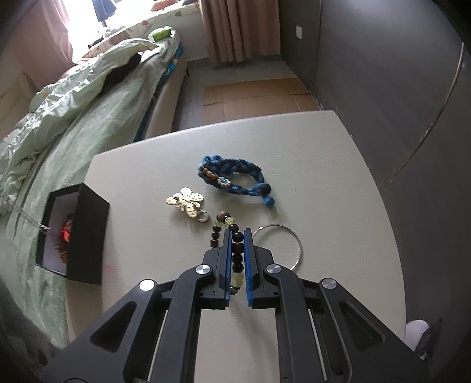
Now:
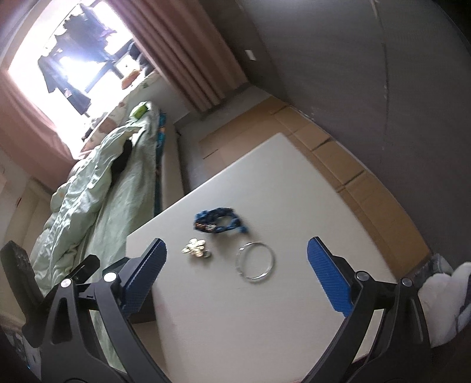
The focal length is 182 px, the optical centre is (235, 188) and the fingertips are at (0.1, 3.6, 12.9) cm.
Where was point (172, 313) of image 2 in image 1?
[126, 281]
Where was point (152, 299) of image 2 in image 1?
[102, 254]
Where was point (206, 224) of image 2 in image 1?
[217, 175]
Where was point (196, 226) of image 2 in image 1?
[203, 172]
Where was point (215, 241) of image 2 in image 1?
[220, 204]
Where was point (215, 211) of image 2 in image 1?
[234, 163]
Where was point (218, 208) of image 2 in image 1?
[241, 160]
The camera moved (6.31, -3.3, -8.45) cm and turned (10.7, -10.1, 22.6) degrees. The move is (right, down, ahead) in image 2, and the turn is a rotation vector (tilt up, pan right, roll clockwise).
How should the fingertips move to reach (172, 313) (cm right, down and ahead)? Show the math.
Same point in image 1: (126, 281)
Lens distortion: too large to triangulate
Estimated depth ≈ 23.1 cm
Right of the camera ≈ -10.3 cm
Down from the camera ≈ 20.2 cm
From the fingertips = (right, down, depth) − fingertips = (-10.3, 20.2, 23.1) − (0.1, 3.6, 12.9) = (-10.4, 16.6, 10.2) cm
If I closed now, would that point be between the fingertips? no
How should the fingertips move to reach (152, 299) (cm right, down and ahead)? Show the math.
Same point in image 1: (102, 254)
Lens distortion: too large to triangulate
Estimated depth ≈ 26.0 cm
Right of the camera ≈ -15.3 cm
Down from the camera ≈ 20.2 cm
From the fingertips = (right, down, depth) − fingertips = (-15.3, 20.2, 26.0) − (0.1, 3.6, 12.9) = (-15.4, 16.6, 13.1) cm
If I closed now, would that point be between the fingertips? no
